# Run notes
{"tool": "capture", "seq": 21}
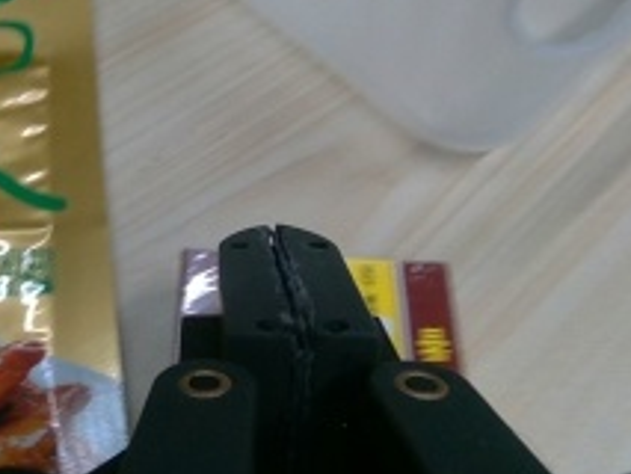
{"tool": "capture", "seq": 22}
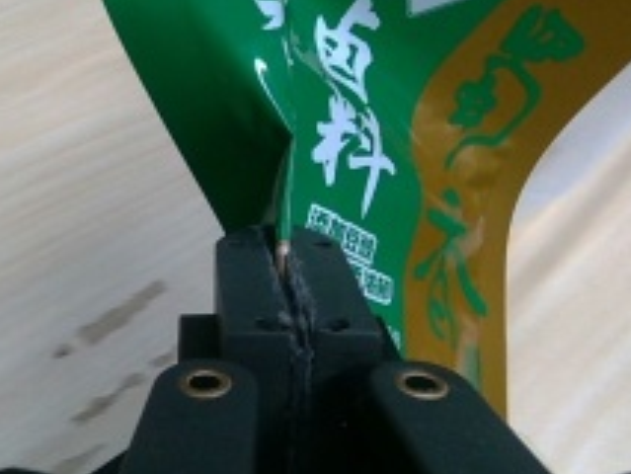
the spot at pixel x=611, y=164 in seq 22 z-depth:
38 cm.
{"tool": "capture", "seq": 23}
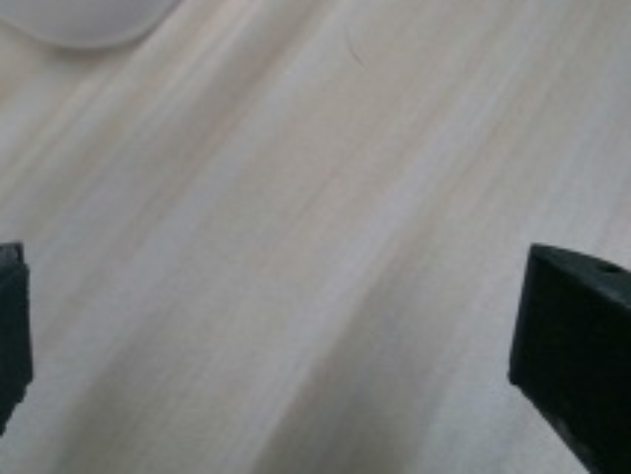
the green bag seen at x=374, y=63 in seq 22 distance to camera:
15 cm.
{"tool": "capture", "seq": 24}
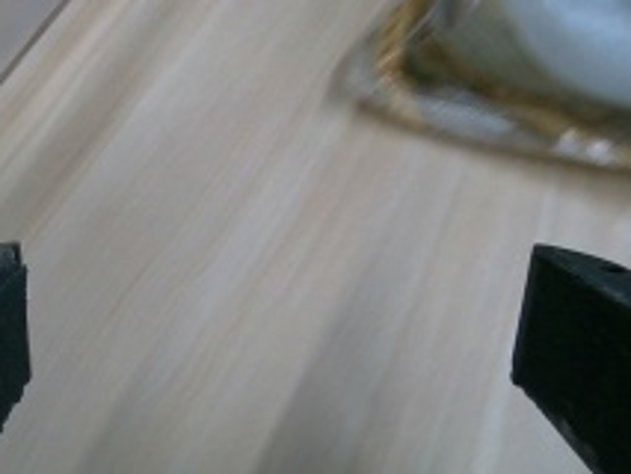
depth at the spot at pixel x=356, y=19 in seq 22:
15 cm.
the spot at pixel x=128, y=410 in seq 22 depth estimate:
22 cm.
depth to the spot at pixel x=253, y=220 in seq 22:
13 cm.
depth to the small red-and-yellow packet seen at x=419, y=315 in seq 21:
16 cm.
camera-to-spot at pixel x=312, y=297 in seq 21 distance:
9 cm.
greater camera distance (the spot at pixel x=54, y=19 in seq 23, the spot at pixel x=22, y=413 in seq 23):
The spot at pixel x=54, y=19 in seq 23.
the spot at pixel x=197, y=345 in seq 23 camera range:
13 cm.
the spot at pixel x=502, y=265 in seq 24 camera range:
16 cm.
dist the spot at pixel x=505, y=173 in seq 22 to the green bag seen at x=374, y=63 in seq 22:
5 cm.
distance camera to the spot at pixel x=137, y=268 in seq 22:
25 cm.
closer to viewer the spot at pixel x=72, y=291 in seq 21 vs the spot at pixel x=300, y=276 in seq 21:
The spot at pixel x=300, y=276 in seq 21.
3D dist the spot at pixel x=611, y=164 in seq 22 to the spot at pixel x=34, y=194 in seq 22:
30 cm.
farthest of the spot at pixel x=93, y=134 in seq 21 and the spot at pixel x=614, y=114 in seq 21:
The spot at pixel x=614, y=114 in seq 21.
